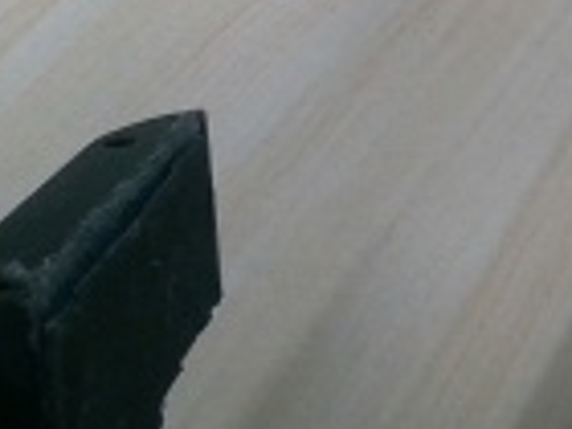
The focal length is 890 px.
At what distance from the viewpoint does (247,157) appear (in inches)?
5.66

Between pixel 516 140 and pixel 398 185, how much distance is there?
21 mm

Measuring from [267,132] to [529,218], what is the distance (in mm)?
44

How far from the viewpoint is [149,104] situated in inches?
5.83

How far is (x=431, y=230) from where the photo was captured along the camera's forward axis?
13.8 centimetres

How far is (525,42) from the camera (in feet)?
0.492

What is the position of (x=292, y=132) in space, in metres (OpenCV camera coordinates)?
(0.001, -0.013, 0.145)

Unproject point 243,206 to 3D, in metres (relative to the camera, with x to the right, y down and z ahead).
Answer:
(-0.006, -0.001, 0.141)

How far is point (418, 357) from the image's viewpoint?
0.428 ft

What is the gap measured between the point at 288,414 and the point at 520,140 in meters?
0.056

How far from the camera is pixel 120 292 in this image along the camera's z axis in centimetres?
7.7

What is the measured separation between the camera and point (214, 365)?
0.432 feet

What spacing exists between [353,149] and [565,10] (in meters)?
0.048

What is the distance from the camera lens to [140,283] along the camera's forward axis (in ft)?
0.263

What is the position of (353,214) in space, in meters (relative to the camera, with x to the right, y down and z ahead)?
(0.011, 0.000, 0.139)

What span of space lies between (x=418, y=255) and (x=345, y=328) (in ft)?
0.051

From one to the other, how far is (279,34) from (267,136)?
2.0 cm

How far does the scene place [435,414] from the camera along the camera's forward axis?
0.417 feet
